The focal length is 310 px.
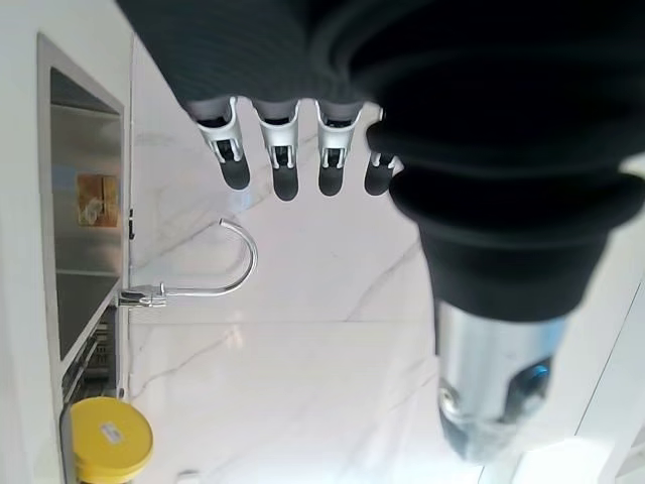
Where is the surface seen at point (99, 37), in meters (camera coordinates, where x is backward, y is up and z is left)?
(-0.500, 0.361, 0.370)

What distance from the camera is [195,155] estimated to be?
0.786 metres

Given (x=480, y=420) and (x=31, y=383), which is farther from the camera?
(x=31, y=383)

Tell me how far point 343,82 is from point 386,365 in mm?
1201

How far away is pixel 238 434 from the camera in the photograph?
1.070 m

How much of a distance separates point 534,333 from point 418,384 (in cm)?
130.8

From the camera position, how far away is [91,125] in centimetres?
61.4

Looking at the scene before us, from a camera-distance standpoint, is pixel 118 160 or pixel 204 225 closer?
pixel 118 160

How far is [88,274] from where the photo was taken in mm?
661

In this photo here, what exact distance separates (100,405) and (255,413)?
560mm

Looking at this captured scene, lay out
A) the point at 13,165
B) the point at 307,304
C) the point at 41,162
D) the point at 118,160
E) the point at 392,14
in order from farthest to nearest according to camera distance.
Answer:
1. the point at 307,304
2. the point at 118,160
3. the point at 41,162
4. the point at 13,165
5. the point at 392,14

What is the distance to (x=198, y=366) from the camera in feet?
3.126

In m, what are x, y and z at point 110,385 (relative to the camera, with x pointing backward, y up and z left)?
(-0.721, -0.289, 0.502)

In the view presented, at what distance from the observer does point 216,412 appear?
101.8cm

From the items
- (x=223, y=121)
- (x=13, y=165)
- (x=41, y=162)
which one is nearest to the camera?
(x=223, y=121)

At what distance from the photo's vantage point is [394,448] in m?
1.310

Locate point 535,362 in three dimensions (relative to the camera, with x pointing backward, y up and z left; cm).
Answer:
(-7.0, -2.3, -4.7)

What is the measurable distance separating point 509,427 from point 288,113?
0.124 meters

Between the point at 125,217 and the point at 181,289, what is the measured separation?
236 mm

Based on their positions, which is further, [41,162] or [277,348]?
[277,348]

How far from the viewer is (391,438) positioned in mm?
1287

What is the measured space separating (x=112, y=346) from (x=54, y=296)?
1.198ft

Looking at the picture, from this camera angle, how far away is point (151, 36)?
0.060m
